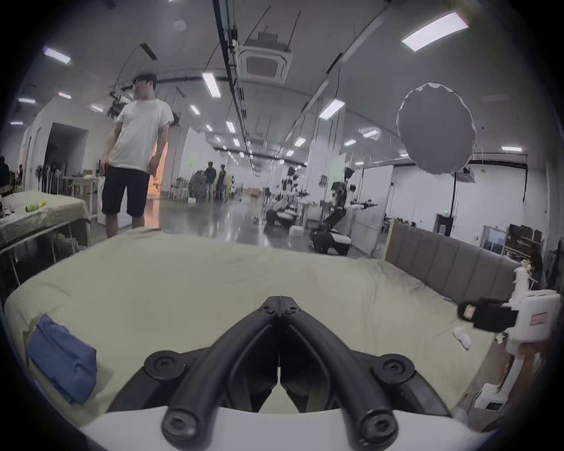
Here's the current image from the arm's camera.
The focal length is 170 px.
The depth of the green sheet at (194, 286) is 50.8 centimetres.
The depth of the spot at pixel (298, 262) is 94.4 centimetres.
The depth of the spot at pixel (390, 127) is 582.8 centimetres.
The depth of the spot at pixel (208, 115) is 615.9 centimetres.
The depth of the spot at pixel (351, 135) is 713.2 centimetres.
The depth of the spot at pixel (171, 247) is 75.8 centimetres.
